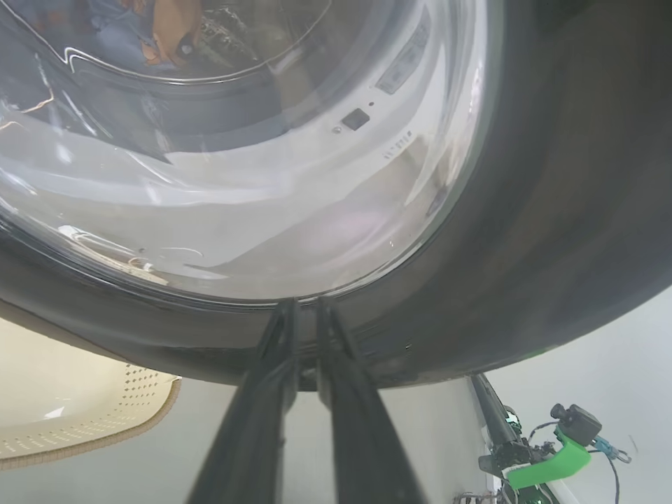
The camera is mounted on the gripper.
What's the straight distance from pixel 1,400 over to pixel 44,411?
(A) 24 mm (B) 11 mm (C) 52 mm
(C)
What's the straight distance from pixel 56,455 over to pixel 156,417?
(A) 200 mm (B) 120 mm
(B)
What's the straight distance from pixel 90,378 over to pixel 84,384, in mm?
11 mm.
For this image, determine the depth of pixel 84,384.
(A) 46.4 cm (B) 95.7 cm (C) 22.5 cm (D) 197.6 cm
(A)
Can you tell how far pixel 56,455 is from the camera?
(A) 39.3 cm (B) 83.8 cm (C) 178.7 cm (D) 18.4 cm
(A)
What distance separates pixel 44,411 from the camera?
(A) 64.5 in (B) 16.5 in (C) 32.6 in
(B)
